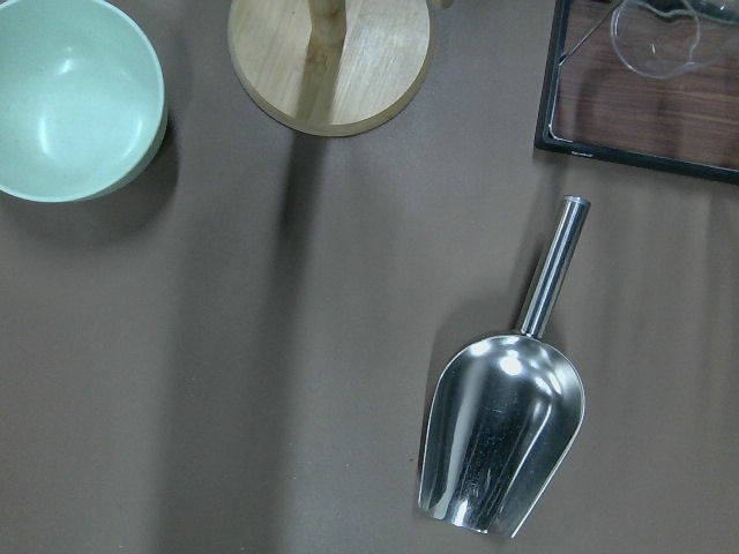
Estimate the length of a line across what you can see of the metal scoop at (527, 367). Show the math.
True span ~ 7.7 cm
Edge pixels: (476, 342), (583, 395)
Span in the image = sqrt((583 - 476)**2 + (395 - 342)**2) = 119 px
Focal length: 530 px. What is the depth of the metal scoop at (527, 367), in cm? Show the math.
Depth = focal length * true span / span in the image = 530 * 7.7 / 119 = 34.3 cm
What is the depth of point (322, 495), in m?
0.38
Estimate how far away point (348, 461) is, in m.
0.38
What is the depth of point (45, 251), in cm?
37.9
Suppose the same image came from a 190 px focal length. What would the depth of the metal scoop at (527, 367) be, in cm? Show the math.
Depth = focal length * true span / span in the image = 190 * 7.7 / 119 = 12.3 cm
